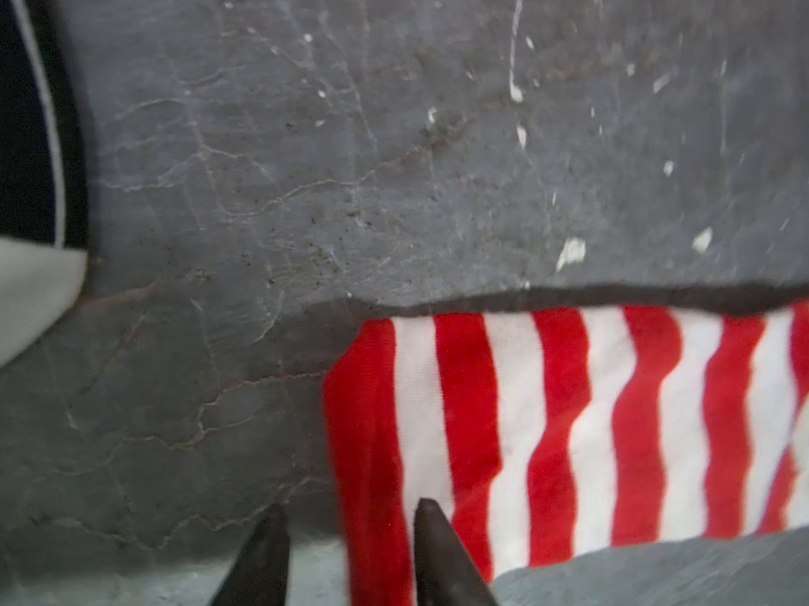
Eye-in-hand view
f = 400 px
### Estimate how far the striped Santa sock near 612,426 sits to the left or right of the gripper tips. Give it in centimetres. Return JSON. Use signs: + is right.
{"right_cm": 8.3}

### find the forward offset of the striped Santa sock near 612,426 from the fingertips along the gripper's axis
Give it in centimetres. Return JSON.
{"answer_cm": 3.4}

